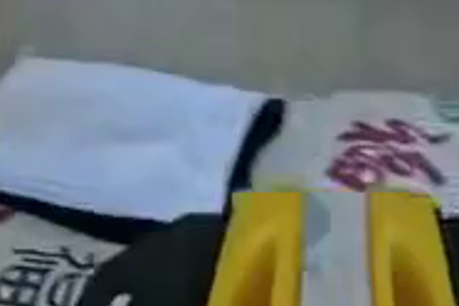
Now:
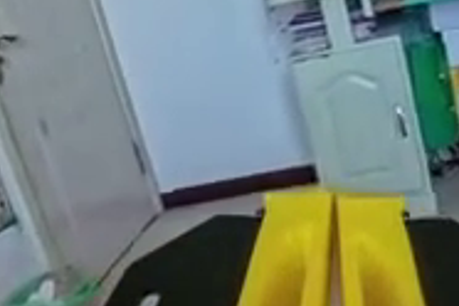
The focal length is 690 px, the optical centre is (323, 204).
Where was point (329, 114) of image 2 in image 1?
out of view
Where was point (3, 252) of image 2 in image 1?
out of view
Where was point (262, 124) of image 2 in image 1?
out of view
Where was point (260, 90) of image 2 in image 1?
out of view
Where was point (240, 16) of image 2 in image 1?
out of view
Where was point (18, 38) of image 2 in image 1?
out of view
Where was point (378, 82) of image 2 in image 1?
out of view
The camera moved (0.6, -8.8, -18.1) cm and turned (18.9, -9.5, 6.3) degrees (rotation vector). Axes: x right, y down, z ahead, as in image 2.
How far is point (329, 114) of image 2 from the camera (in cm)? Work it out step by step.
Match in image 1: out of view, so can't triangulate
Depth ≈ 233.6 cm
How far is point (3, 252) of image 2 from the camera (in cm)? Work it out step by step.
Match in image 1: out of view, so can't triangulate
Depth ≈ 205.1 cm
